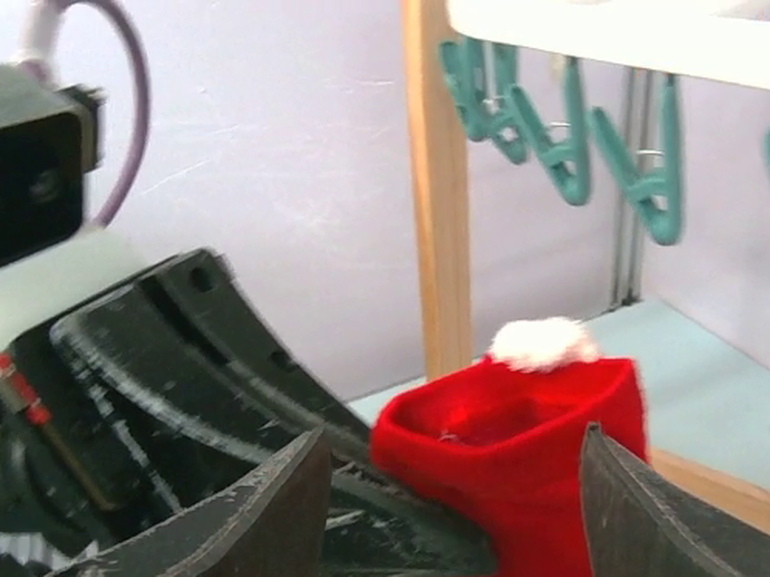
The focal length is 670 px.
right or left: which way should the white pompom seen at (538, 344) be moved, in this photo, to come into line with the gripper?
Left.
In camera terms, the target is the white pompom seen at (538, 344): what left/right, up/down and forward/back move should the sock seen at (480, 433) make to get there? Report lengths in inches.
1 inch right; 1 inch up; 0 inches forward.
